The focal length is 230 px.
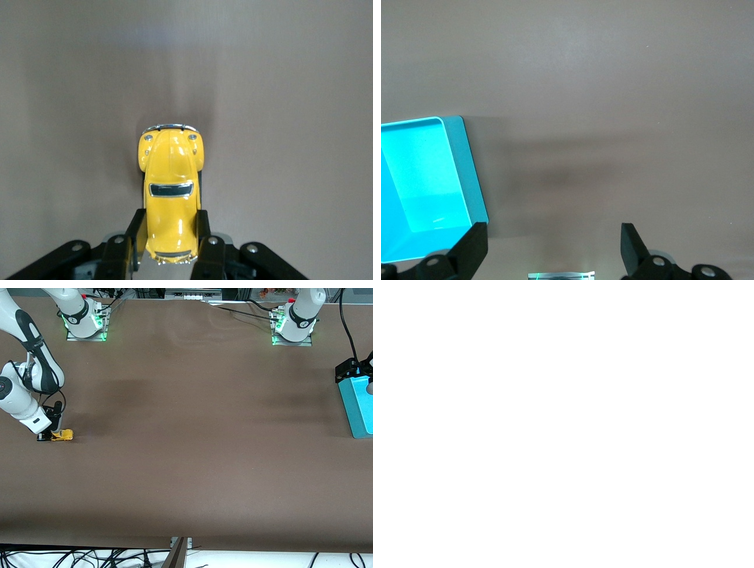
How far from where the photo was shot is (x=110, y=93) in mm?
159

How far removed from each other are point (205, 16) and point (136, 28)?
4.8 centimetres

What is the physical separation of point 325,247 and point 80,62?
0.250m

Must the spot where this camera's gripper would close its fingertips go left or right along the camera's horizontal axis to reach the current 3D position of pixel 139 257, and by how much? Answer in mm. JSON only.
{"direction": "left", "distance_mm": 18}

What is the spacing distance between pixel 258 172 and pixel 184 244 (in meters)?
0.079

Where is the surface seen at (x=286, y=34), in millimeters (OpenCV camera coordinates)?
(72, -77, 162)

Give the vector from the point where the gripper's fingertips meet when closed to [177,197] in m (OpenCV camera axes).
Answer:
(0.004, -0.024, -0.018)

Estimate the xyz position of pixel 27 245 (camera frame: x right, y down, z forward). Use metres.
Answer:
(-0.125, 0.081, 0.174)

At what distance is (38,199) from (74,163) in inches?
1.56

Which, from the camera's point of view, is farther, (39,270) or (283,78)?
(283,78)

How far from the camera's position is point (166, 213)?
5.80 inches

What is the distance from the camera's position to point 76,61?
0.153 metres

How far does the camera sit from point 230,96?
0.547ft

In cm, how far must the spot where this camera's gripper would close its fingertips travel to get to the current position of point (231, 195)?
5.2

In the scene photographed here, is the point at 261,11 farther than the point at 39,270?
Yes

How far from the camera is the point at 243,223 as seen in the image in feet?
0.612

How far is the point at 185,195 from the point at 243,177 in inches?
2.25

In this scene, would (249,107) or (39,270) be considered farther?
(249,107)

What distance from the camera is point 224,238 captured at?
0.171 meters

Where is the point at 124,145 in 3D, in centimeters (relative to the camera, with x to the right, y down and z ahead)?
(-4.7, 0.3, 16.7)

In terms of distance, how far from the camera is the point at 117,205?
174 mm

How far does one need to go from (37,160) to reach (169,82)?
0.112m

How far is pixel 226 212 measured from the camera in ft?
0.602

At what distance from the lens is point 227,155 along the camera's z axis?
0.573ft

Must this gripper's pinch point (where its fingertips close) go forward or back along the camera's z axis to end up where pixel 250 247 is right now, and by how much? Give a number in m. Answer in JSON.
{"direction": "back", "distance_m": 0.056}
